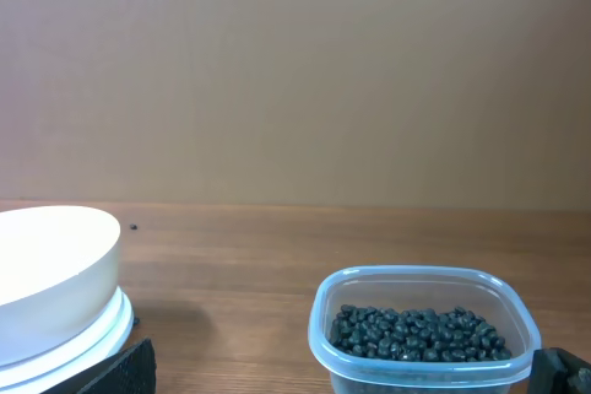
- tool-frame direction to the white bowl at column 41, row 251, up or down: down
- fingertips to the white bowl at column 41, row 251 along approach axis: 26 cm
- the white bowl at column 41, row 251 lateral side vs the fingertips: left
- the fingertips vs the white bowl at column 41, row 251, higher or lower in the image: lower
